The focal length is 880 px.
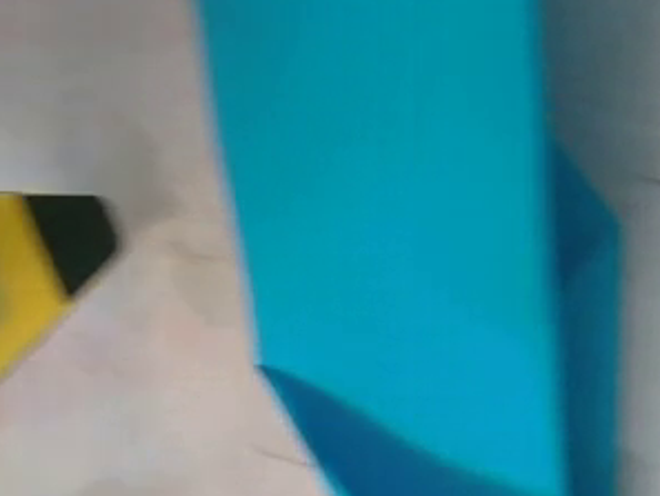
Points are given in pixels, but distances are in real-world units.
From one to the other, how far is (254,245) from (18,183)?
0.457 feet

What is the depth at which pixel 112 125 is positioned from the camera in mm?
239

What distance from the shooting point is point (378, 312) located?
154 millimetres

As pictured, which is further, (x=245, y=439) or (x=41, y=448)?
(x=41, y=448)

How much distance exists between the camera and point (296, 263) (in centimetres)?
17.3

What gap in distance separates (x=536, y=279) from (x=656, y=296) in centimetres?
2.1

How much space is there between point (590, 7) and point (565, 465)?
0.066 m

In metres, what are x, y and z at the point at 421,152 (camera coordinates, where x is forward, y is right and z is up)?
(0.136, 0.014, 0.014)

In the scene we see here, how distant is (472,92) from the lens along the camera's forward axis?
0.125 m

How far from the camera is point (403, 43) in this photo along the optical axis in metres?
0.134

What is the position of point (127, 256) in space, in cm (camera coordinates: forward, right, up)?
(24.6, -5.7, -0.3)

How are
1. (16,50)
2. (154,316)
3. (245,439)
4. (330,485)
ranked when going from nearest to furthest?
(330,485) → (245,439) → (154,316) → (16,50)

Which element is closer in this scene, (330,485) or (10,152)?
(330,485)

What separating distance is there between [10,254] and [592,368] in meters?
0.142

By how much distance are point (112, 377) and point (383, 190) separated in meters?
0.151

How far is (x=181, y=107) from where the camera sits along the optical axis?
8.39 inches

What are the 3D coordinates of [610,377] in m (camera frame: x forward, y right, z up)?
(0.135, 0.043, -0.020)

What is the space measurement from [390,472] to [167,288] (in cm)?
9.7

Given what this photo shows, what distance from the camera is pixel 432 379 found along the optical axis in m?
0.145

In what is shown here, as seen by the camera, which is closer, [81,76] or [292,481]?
[292,481]

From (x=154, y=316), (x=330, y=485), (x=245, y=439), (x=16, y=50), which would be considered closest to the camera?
(x=330, y=485)

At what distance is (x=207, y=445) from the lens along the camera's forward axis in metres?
0.230

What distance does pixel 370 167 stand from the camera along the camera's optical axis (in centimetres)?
14.7
